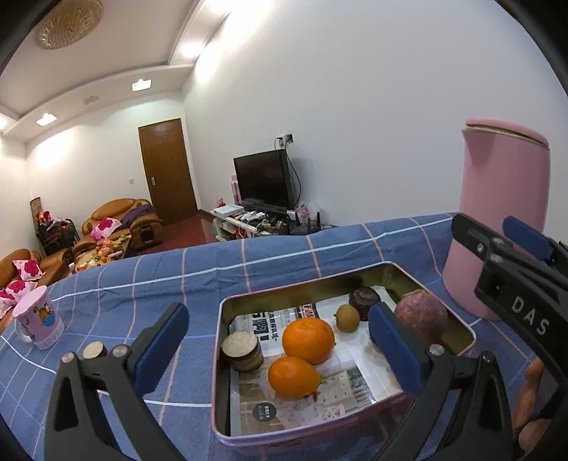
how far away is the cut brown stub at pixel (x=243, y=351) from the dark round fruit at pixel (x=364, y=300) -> Around 13.2 centimeters.
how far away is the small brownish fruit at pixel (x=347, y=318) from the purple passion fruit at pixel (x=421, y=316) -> Around 8.0 centimeters.
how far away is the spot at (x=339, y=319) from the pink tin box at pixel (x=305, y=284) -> Around 5.2 centimeters.
